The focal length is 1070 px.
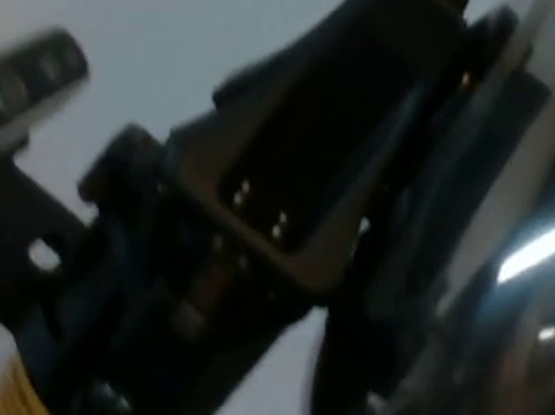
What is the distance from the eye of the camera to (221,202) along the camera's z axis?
0.803ft

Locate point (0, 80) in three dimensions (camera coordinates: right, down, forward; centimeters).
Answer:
(-6.6, -3.1, 26.2)

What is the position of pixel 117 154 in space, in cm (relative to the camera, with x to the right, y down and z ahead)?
(-3.8, -1.3, 25.8)

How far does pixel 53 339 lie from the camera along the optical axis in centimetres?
27.6

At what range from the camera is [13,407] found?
28.8 cm

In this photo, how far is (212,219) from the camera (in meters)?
0.244

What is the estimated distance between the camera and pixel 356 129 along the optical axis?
0.248m

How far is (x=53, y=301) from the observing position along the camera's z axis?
0.905 feet

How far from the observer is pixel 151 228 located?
0.833ft

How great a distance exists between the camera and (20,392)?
11.24 inches

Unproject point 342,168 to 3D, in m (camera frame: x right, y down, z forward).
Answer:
(0.015, -0.009, 0.249)

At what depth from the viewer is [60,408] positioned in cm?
28.0
